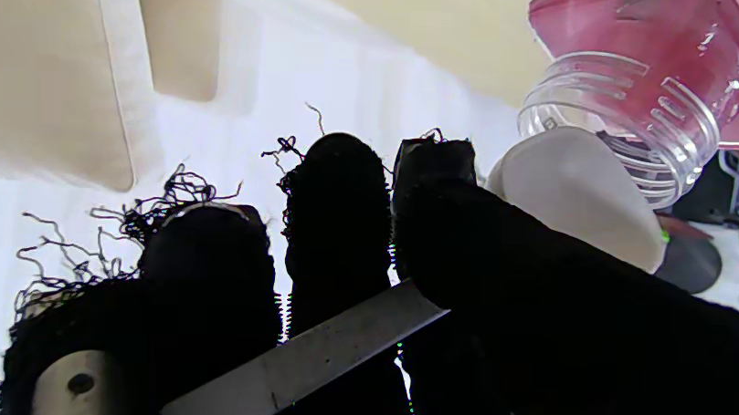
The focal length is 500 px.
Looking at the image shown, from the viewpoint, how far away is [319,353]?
88 millimetres

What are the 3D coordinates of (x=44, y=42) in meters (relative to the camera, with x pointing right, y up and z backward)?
(-0.258, 0.131, -0.378)

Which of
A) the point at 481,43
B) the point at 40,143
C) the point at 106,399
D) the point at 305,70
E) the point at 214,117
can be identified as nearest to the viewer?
the point at 106,399

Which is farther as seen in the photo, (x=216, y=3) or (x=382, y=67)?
(x=382, y=67)

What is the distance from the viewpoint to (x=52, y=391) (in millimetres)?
64

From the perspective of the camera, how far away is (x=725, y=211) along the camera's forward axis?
2368mm

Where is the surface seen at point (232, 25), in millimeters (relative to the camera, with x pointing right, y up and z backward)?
(-142, 189, -505)

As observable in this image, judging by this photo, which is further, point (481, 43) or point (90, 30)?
point (481, 43)

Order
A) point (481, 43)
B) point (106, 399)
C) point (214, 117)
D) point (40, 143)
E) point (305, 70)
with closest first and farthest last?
point (106, 399), point (40, 143), point (214, 117), point (305, 70), point (481, 43)

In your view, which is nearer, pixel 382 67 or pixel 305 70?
pixel 305 70

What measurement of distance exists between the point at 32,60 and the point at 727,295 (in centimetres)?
310.3

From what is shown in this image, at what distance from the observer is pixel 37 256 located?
0.376m

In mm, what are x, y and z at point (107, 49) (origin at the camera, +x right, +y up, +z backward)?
(-225, 136, -413)

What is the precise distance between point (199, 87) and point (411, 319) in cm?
43.7

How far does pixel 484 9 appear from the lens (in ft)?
1.819

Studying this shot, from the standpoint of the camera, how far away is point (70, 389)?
0.065 m

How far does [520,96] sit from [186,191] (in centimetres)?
59.5

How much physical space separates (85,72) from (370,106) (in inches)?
14.01

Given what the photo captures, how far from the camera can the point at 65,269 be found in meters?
0.390

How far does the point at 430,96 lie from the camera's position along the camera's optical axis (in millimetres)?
767

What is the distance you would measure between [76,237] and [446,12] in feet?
1.490

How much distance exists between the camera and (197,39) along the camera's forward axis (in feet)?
1.559

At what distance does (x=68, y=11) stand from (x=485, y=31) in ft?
1.481
